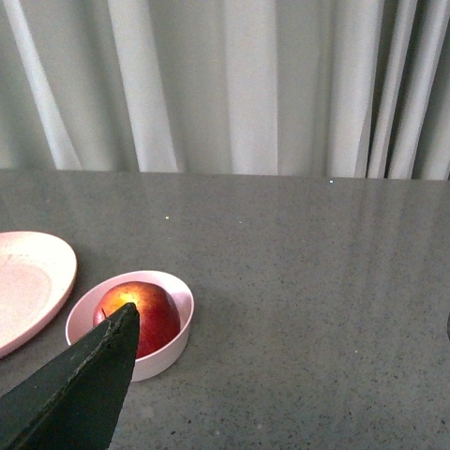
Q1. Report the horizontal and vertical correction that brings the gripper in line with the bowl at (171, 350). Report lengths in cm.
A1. left: 9.3 centimeters, down: 20.0 centimeters

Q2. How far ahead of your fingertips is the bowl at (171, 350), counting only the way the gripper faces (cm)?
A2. 16.6 centimeters

